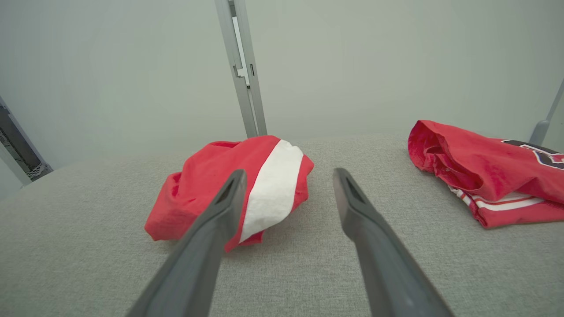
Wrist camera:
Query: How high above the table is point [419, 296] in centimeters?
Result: 13.6
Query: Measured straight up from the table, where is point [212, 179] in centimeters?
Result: 7.6
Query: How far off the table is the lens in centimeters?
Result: 19.7
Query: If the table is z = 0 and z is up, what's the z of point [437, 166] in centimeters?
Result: 1.9
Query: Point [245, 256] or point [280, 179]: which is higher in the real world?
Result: point [280, 179]
